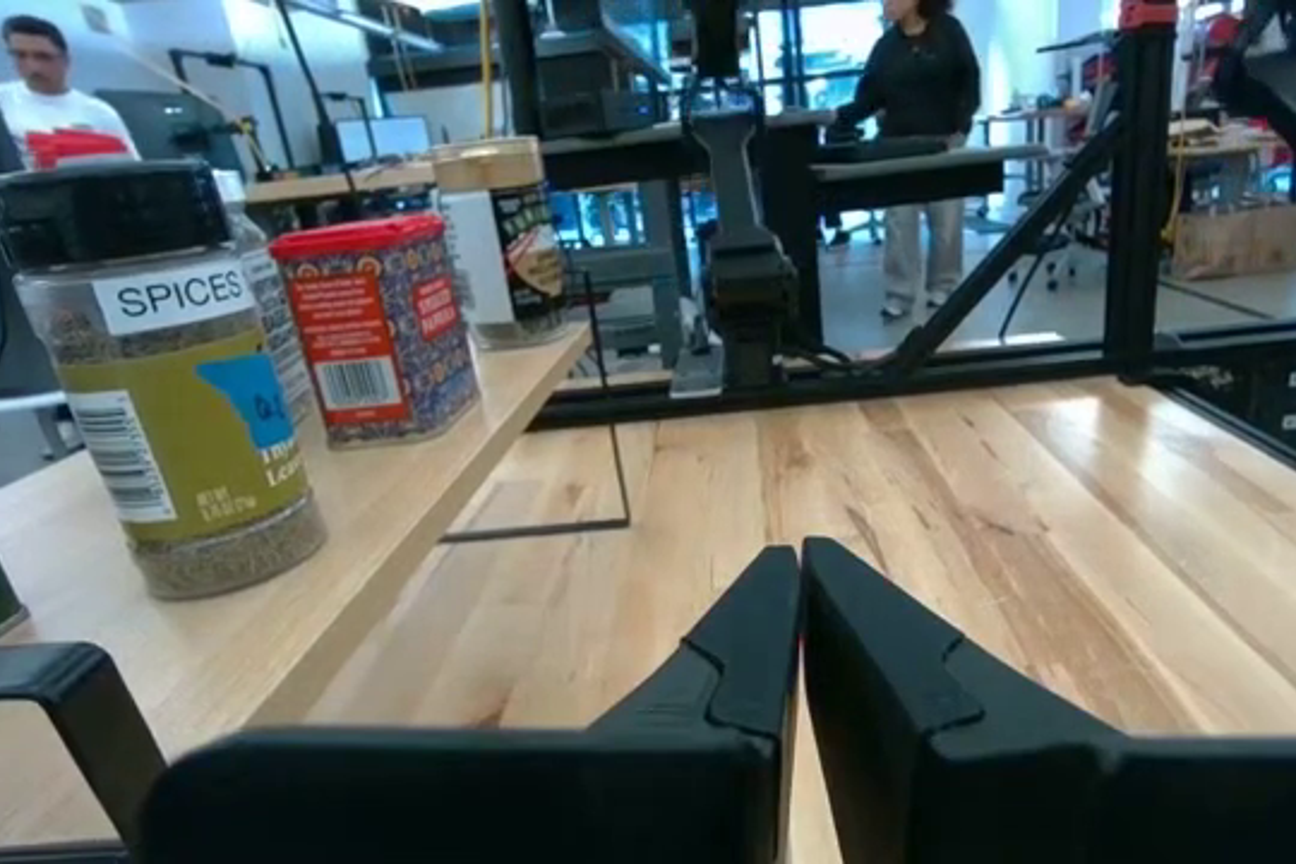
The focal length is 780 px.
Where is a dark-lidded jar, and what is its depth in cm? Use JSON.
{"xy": [169, 382], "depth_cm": 19.2}
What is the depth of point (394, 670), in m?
0.417
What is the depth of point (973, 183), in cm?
135.3
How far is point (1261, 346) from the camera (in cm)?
81.0
